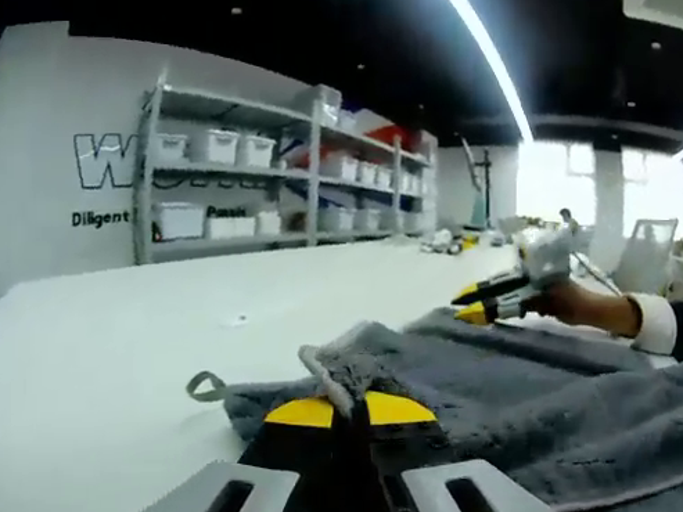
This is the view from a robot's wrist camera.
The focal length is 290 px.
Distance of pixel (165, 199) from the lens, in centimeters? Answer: about 217.2 cm
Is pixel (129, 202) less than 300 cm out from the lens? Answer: yes
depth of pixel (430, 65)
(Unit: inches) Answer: about 112.9 in
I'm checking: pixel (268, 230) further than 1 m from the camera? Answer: yes
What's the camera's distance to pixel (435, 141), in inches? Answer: about 212.8 in
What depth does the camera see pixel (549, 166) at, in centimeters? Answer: about 456.4 cm
